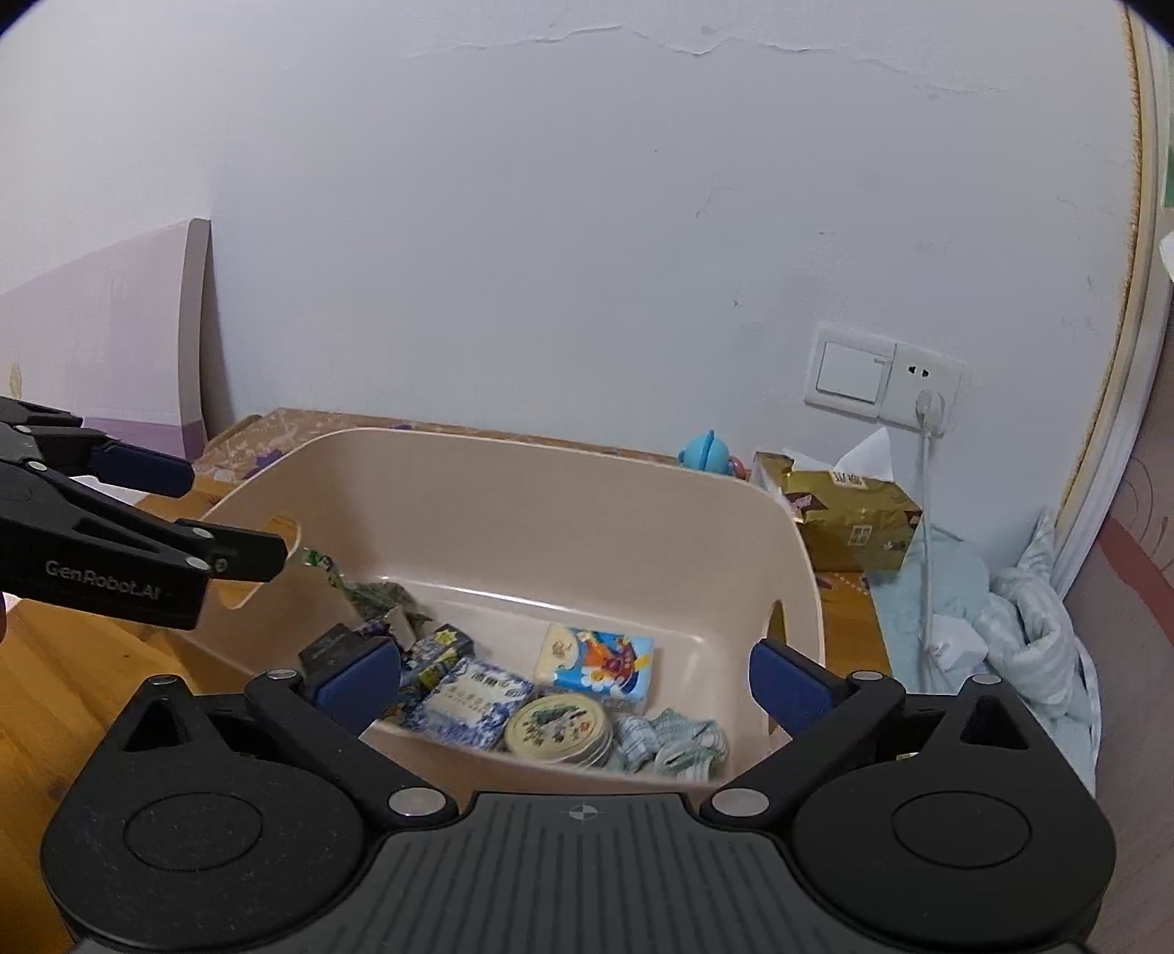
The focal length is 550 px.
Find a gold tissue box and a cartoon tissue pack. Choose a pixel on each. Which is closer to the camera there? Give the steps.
Gold tissue box: pixel (843, 517), depth: about 40.3 cm
Cartoon tissue pack: pixel (599, 657), depth: about 31.0 cm
Compare the depths: 31.0 < 40.3
Closer to the camera: cartoon tissue pack
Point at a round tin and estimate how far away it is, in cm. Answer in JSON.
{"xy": [559, 724], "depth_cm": 26.3}
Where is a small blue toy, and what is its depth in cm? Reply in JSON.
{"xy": [704, 448], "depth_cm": 48.4}
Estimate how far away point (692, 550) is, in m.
0.332
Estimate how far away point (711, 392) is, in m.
0.561
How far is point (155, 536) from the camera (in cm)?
12.4
